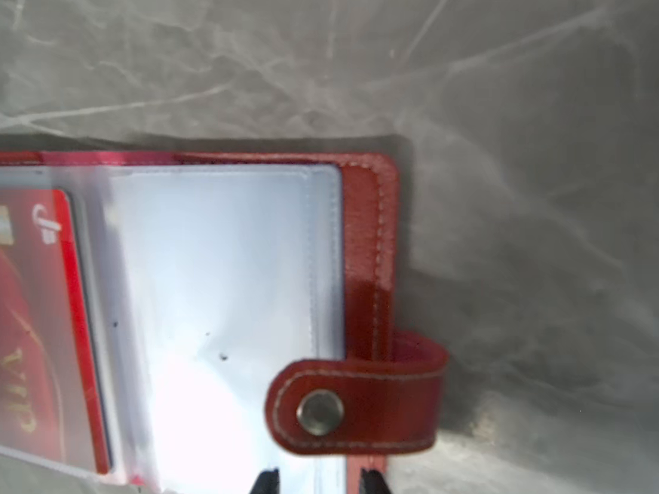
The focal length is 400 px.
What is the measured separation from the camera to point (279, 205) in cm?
9.6

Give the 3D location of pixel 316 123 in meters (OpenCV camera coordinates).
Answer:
(-0.003, -0.027, 0.096)

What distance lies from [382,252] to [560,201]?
0.127 feet

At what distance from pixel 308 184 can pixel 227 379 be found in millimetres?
56

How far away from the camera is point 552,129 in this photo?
0.09 metres

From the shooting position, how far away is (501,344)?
0.10m

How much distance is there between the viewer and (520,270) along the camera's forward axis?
9.3cm

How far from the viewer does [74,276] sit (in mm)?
111

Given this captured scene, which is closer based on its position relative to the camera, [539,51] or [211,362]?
[539,51]

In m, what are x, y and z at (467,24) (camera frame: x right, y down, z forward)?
(0.028, -0.042, 0.084)

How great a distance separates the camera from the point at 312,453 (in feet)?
0.28

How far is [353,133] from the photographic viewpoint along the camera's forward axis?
0.309ft

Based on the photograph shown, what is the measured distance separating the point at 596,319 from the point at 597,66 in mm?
50

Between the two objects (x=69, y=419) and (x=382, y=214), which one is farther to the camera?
(x=69, y=419)

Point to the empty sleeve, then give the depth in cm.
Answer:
[212,287], 10.4 cm

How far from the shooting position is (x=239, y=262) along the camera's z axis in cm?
10.1
